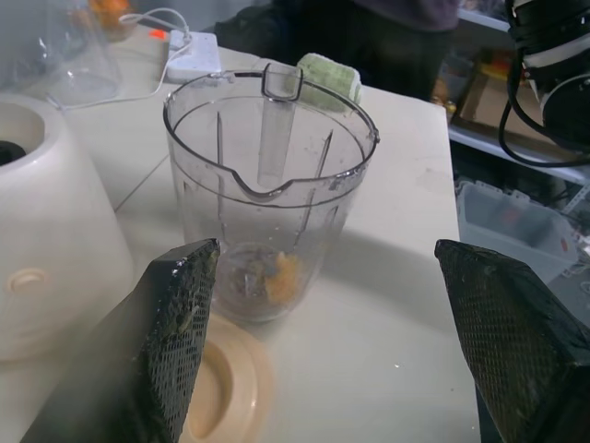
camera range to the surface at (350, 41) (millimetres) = 859
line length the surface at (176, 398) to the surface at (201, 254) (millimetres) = 31
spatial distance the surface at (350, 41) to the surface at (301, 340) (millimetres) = 776
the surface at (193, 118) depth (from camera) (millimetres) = 243
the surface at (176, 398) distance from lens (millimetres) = 66
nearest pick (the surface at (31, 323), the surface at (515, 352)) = surface at (515, 352)
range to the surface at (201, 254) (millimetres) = 86
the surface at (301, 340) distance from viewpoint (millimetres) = 308
